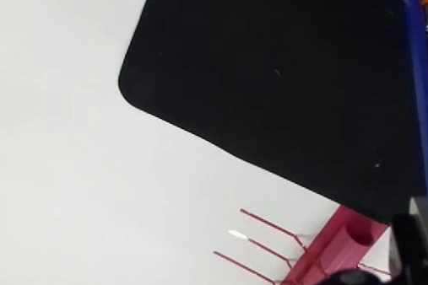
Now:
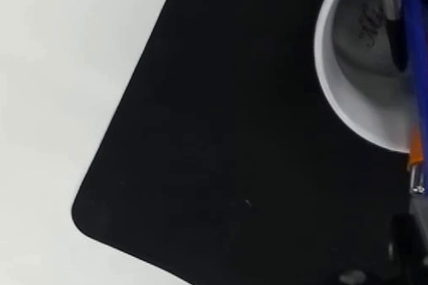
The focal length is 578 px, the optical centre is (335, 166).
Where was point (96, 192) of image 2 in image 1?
[139, 61]
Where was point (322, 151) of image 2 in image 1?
[347, 21]
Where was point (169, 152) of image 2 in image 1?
[203, 23]
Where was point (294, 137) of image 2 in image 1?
[320, 7]
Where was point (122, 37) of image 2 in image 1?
out of view
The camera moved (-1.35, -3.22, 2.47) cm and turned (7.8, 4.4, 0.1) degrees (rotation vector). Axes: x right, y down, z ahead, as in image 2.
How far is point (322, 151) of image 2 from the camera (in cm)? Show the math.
Match in image 1: (347, 21)
Lens distortion: small
Without the rotation = (347, 21) rotated by (-7.8, -4.4, -0.1) degrees = (303, 102)
Disparity in y = 102 - 151 = -49 px
Pixels from centre = 102 - 166 = -64 px
Depth = (focal length * move down - pixels from centre * move ahead) / disparity = (578 * (-3.22) - (-64) * 2.47) / (-49) = (-1861.16 - (-158.08)) / (-49) = -1703.08 / (-49) = 34.8 cm
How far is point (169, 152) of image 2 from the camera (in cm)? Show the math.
Match in image 1: (203, 23)
Lens distortion: small
Without the rotation = (203, 23) rotated by (-7.8, -4.4, -0.1) degrees = (159, 103)
Disparity in y = 103 - 152 = -49 px
Pixels from centre = 103 - 166 = -63 px
Depth = (focal length * move down - pixels from centre * move ahead) / disparity = (578 * (-3.22) - (-63) * 2.47) / (-49) = (-1861.16 - (-155.61)) / (-49) = -1705.55 / (-49) = 34.8 cm
